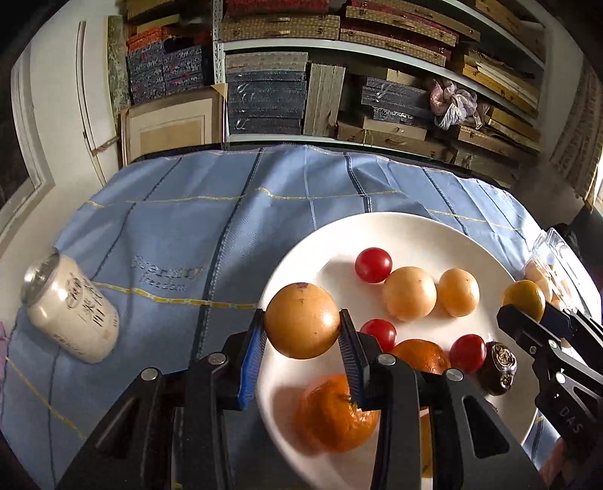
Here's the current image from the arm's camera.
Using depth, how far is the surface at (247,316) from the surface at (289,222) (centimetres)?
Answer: About 12.2 cm apart.
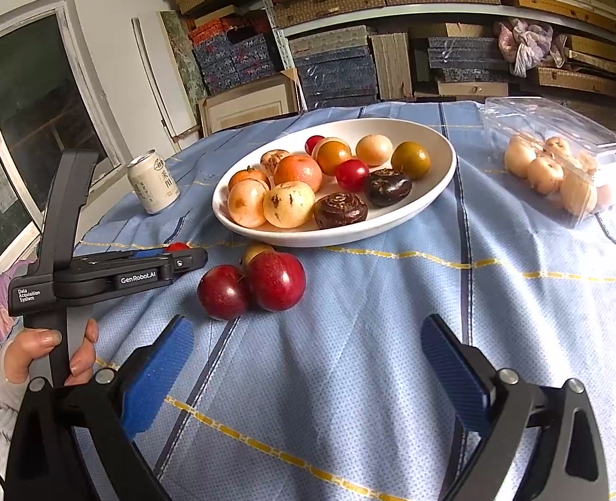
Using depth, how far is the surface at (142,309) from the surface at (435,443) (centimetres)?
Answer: About 25.9 cm apart.
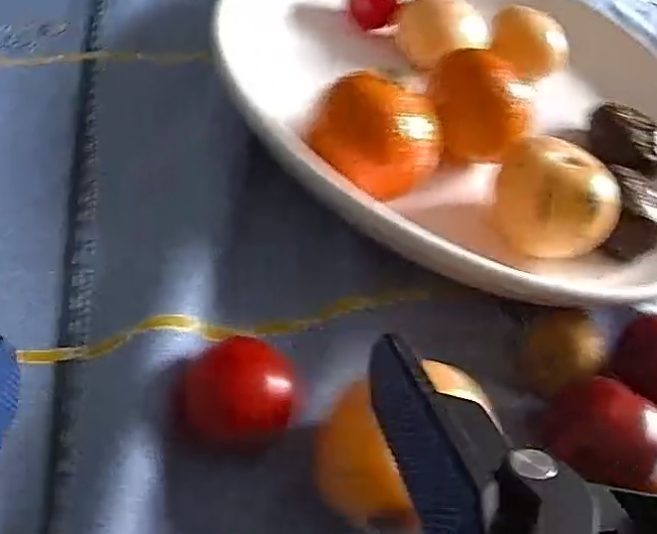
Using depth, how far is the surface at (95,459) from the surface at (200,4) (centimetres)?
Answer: About 25.2 cm apart.
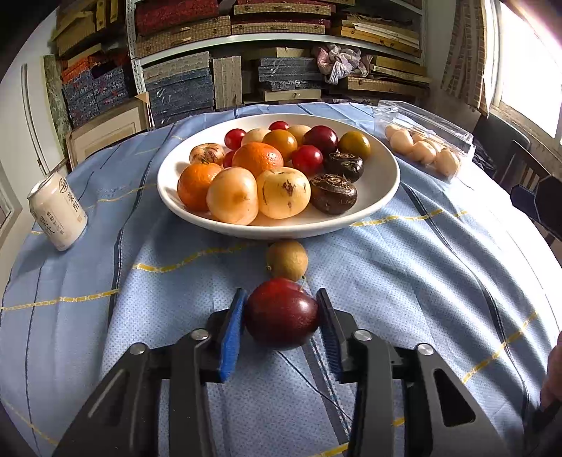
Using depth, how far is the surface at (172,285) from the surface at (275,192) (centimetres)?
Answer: About 10.4 cm apart.
